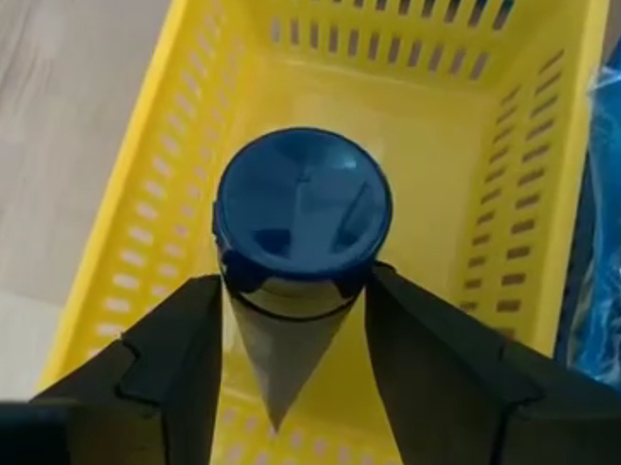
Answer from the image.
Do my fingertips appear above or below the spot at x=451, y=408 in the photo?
above
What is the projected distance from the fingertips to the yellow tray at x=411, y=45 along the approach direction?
9.3 cm
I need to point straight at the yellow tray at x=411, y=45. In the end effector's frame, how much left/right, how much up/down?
right: 4.7 cm and up: 3.8 cm
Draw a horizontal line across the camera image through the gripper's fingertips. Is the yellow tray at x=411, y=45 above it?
yes
